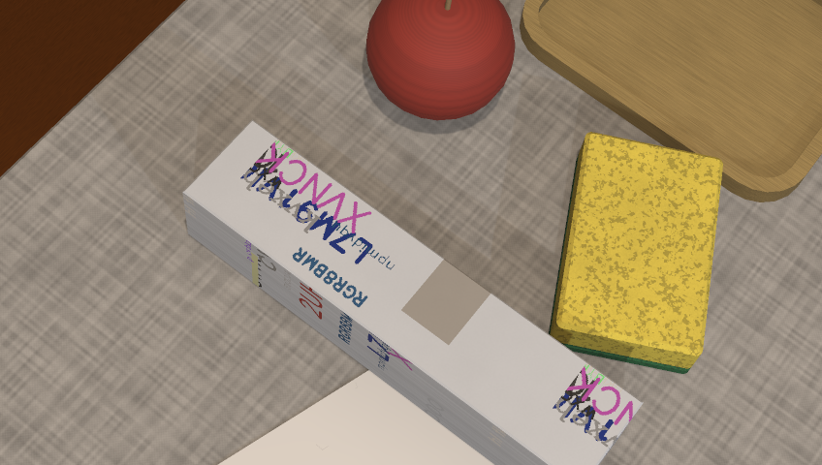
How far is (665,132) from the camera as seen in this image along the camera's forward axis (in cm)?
68.7

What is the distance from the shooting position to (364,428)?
24.58 inches

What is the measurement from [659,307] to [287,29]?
0.23 m

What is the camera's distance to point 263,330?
0.64 m

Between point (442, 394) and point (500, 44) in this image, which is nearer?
point (442, 394)

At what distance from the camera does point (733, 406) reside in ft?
2.11

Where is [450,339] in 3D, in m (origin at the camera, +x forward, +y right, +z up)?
(0.598, 0.016, -0.044)

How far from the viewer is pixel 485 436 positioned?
1.977 feet

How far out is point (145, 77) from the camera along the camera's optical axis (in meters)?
0.69

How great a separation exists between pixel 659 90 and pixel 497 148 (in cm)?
8.6

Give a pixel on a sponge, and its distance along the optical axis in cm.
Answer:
(638, 253), 64.2 cm

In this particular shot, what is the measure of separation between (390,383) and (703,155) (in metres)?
0.18

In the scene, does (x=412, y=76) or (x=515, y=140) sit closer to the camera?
(x=412, y=76)

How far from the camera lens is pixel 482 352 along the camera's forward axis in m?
0.60

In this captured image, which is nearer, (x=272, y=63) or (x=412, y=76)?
(x=412, y=76)

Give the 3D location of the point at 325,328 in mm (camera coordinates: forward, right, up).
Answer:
(631, -37, -42)

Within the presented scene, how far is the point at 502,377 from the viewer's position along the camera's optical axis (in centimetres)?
59.3
